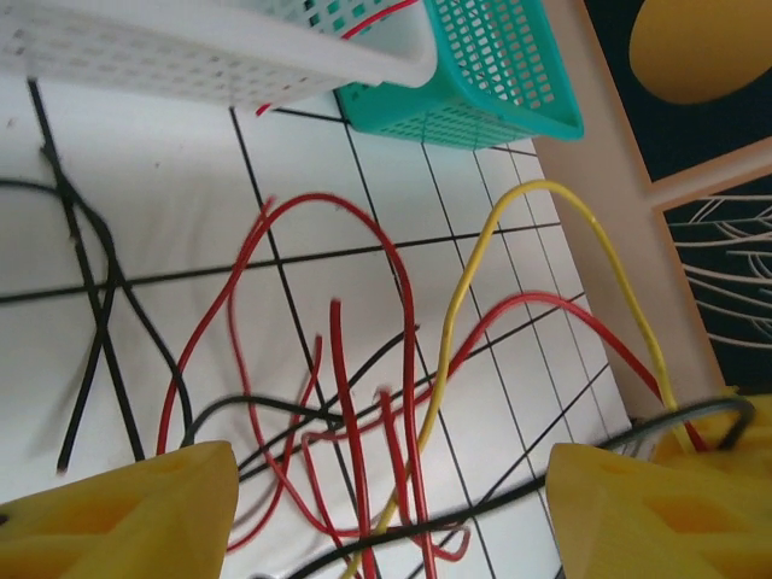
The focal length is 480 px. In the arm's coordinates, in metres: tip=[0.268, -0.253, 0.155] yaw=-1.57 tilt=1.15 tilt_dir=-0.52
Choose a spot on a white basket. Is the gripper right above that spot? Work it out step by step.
White basket: at (253, 53)
Spot straight below the gripper: (110, 493)
Error right in the picture ~ -0.023 m (measured parallel to the ground, though from here the point appears right of the landing spot)
Error up in the picture ~ 0.134 m
Picture right, in the arm's axes = (cos(yaw), sin(yaw)) = (cos(-1.57), sin(-1.57)) = (0.001, -1.000)
Picture up, in the arm's axes = (-sin(yaw), cos(yaw)) = (1.000, 0.001)
Move = error right * picture right + error up * picture up = -0.023 * (0.001, -1.000) + 0.134 * (1.000, 0.001) = (0.134, 0.023) m
Target = tip + move = (0.268, -0.253) + (0.134, 0.023) = (0.402, -0.230) m
Distance to move = sqrt(0.134**2 + 0.023**2) = 0.136 m
Lined up (within 0.02 m)? 0.136 >= 0.02, so no
